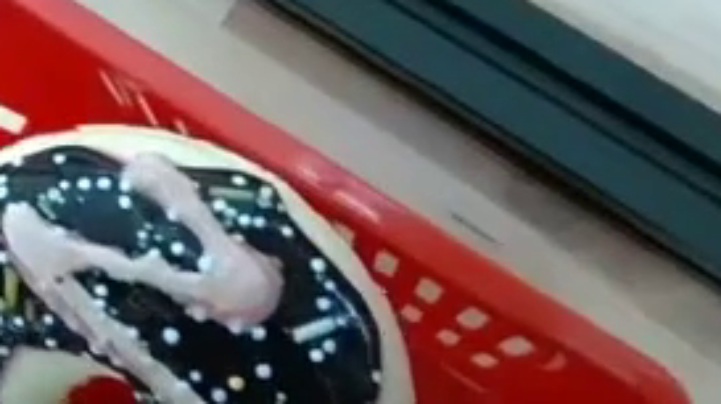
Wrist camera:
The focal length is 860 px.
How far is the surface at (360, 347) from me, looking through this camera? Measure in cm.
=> Looking through the camera, the surface at (360, 347) is about 9.6 cm away.
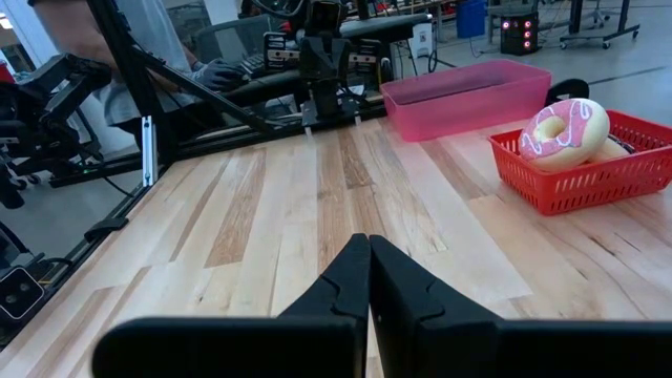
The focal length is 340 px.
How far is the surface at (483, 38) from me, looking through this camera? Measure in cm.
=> Looking through the camera, the surface at (483, 38) is about 585.2 cm away.
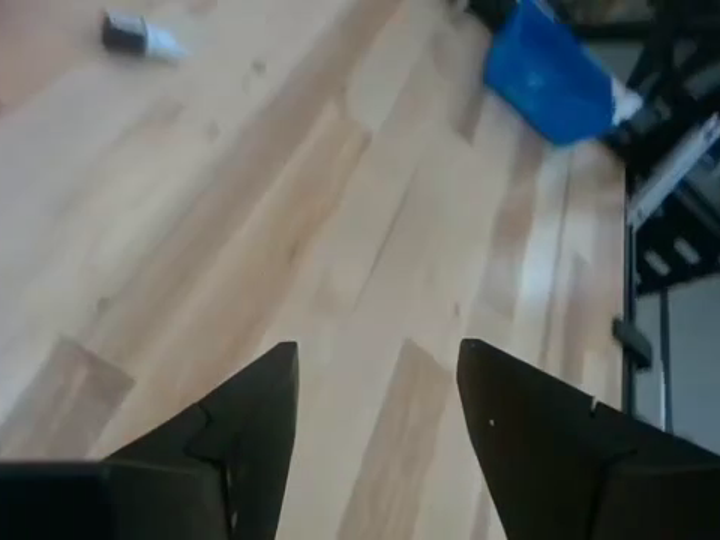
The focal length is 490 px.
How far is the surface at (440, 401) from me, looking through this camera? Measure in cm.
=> Looking through the camera, the surface at (440, 401) is about 33.2 cm away.
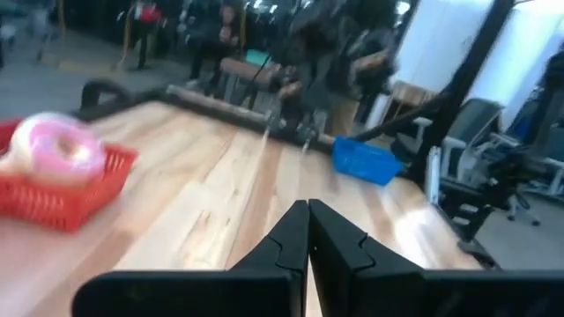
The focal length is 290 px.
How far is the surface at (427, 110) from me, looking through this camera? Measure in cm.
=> Looking through the camera, the surface at (427, 110) is about 70.6 cm away.
